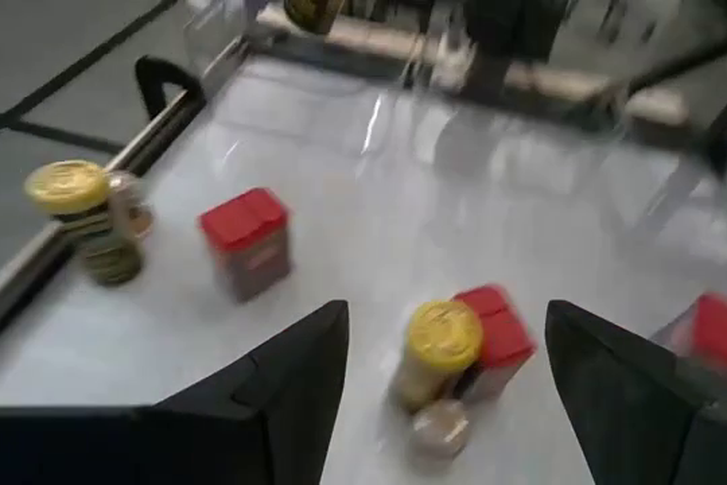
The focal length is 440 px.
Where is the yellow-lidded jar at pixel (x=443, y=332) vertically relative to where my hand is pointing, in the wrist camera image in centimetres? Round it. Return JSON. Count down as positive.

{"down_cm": 10}

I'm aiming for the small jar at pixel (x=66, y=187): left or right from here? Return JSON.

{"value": "left"}

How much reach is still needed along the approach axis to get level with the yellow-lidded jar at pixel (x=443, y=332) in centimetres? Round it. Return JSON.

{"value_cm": 16}

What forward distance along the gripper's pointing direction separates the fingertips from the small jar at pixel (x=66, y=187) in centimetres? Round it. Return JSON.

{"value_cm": 21}

